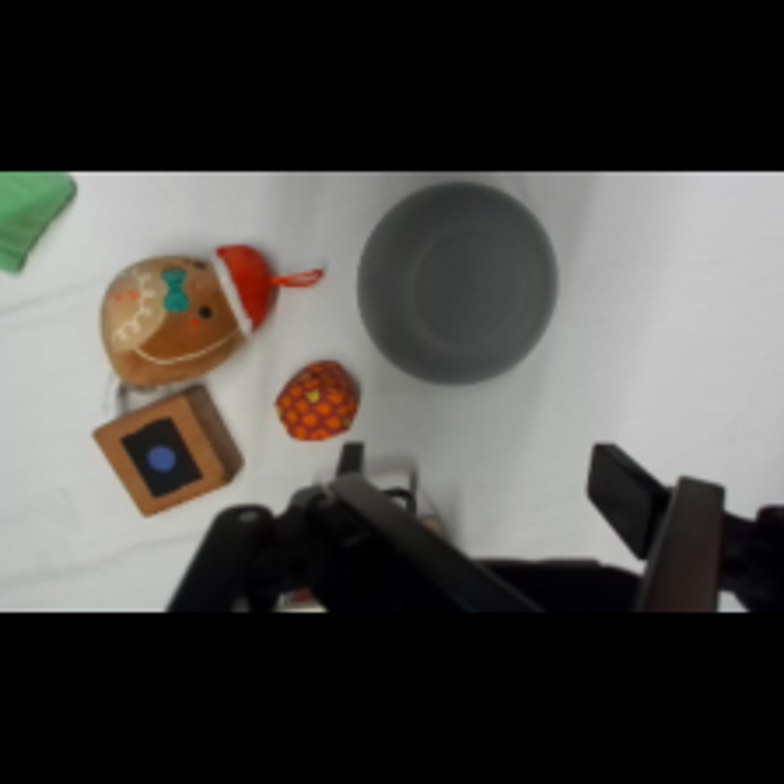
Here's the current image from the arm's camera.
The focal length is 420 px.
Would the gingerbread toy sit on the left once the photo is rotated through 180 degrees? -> No.
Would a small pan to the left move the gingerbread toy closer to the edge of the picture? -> No.
